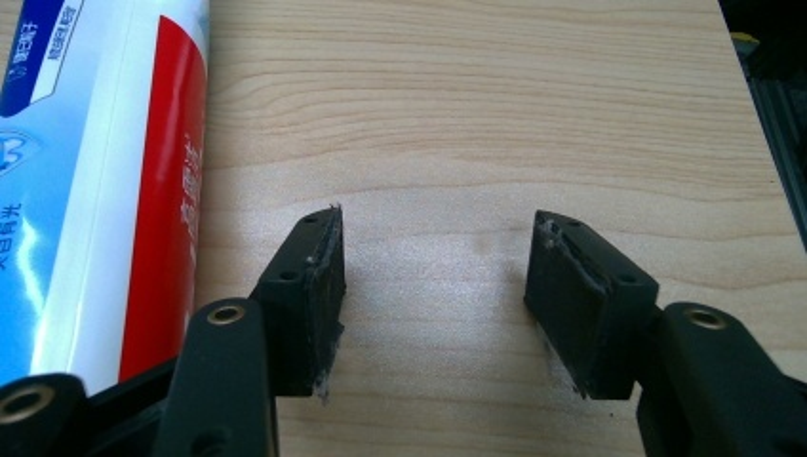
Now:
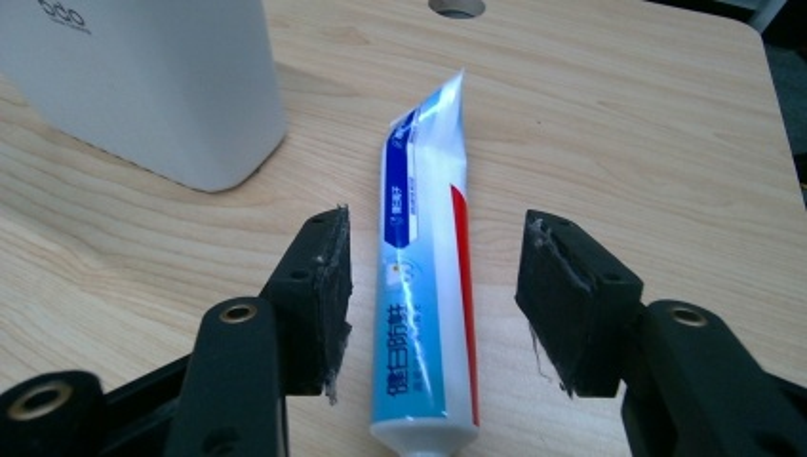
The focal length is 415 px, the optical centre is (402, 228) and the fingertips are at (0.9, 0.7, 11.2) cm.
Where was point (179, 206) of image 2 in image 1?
out of view
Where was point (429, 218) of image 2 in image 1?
[89, 64]
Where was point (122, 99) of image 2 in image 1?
out of view
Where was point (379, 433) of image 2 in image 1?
out of view
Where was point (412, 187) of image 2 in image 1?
[65, 20]
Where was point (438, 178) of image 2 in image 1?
[133, 6]
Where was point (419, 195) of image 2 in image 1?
[78, 30]
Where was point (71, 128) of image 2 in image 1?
out of view
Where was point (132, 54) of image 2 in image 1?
out of view
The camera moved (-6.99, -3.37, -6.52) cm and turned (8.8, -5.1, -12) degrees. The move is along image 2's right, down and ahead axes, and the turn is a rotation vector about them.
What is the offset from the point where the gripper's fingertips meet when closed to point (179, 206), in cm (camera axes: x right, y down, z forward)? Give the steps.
Match in image 1: out of view, so can't triangulate
Depth by eye ≈ 21.6 cm
Right of the camera = (x - centre x) * depth / focal length = (179 - 402) * 21.6 / 415 = -11.6 cm
Down from the camera = (y - centre y) * depth / focal length = (206 - 228) * 21.6 / 415 = -1.1 cm
Offset = (right, down, depth) - fingertips = (-11.6, -1.1, 21.6) - (0.9, 0.7, 11.2) = (-12.5, -1.8, 10.4) cm
Between the fingers? no
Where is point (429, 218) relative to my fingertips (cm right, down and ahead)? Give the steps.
Match in image 1: (89, 64)
Lens distortion: small
Corrected for the turn = (89, 64) rotated by (-8.8, 5.1, 12) degrees = (187, 90)
Disparity in x = 187 - 429 = -242 px
Pixels from centre = 187 - 402 = -215 px
Depth = (focal length * move right - pixels from centre * move ahead) / disparity = (415 * (-6.99) - (-215) * (-6.52)) / (-242) = (-2900.85 - 1401.8) / (-242) = -4302.65 / (-242) = 17.8 cm
Right of the camera = (x - centre x) * depth / focal length = (429 - 402) * 17.8 / 415 = 1.2 cm
Down from the camera = (y - centre y) * depth / focal length = (218 - 228) * 17.8 / 415 = -0.4 cm
Offset = (right, down, depth) - fingertips = (1.2, -0.4, 17.8) - (0.9, 0.7, 11.2) = (0.3, -1.1, 6.6) cm
Between the fingers? no
